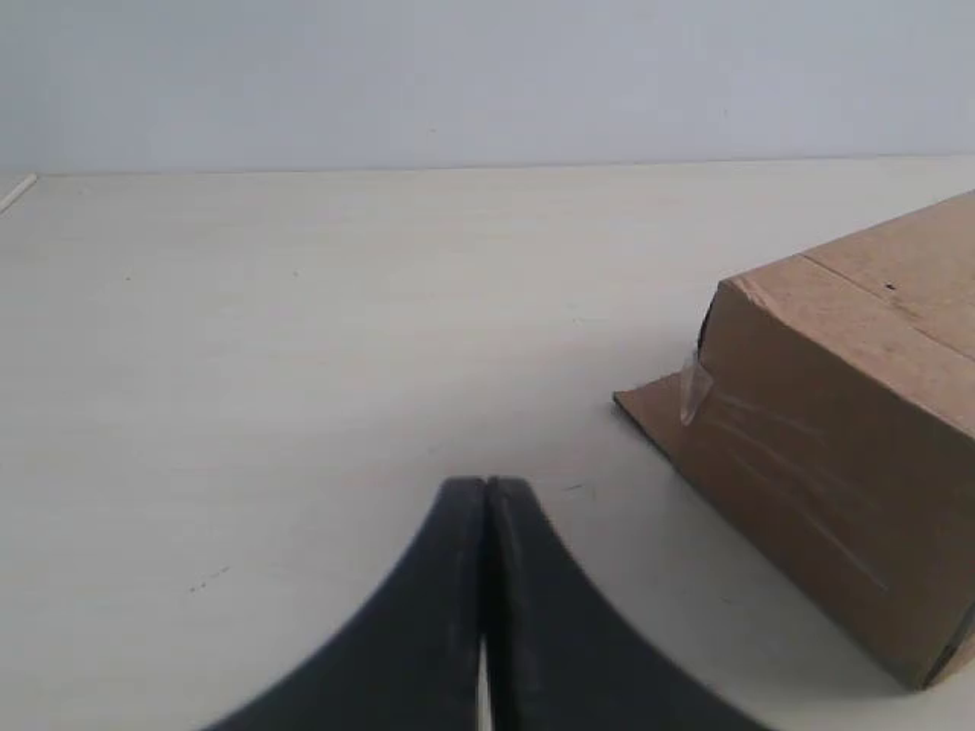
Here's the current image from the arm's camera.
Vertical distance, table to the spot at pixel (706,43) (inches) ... 4.0
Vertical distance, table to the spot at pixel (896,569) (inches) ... 1.7
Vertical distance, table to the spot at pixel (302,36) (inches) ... 4.5
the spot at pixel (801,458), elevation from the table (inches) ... 2.3
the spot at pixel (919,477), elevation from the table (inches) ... 3.2
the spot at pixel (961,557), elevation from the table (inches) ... 2.6
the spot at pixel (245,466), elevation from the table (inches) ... 0.0
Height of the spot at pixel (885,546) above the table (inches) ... 1.9
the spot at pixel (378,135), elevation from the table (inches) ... 1.2
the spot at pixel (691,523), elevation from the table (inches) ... 0.0
